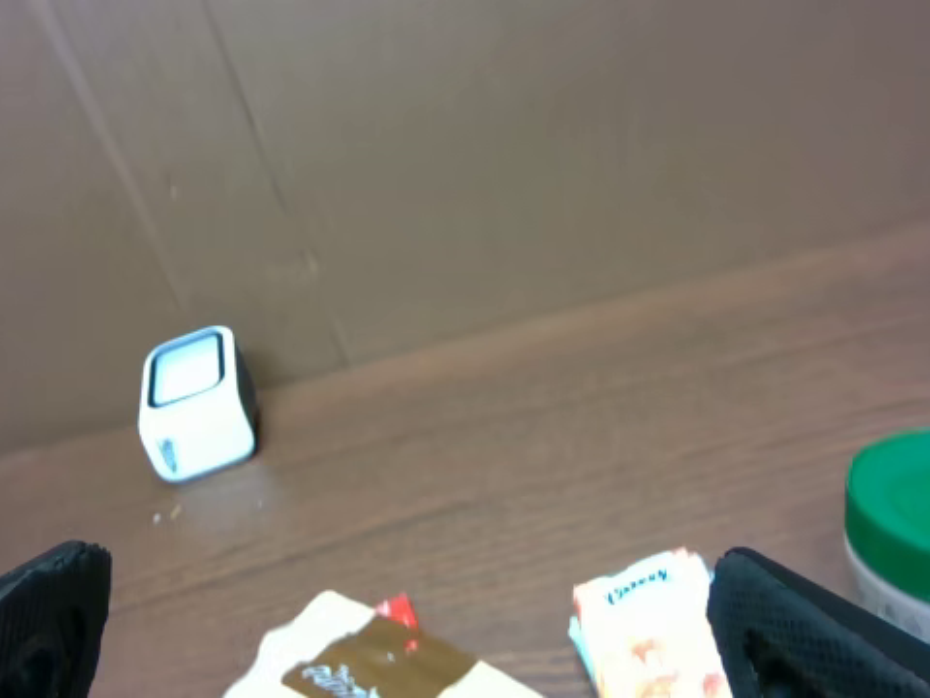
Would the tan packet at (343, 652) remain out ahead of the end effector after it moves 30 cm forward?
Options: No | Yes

No

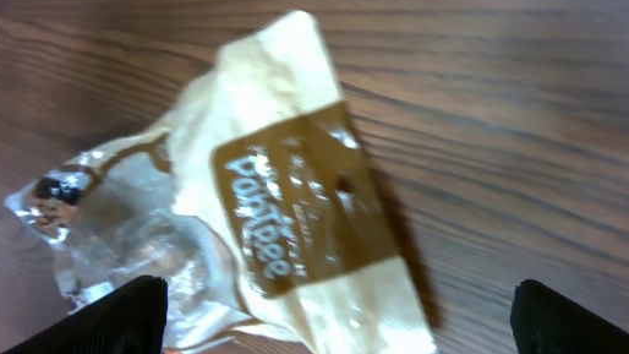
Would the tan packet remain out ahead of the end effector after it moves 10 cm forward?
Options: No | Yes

No

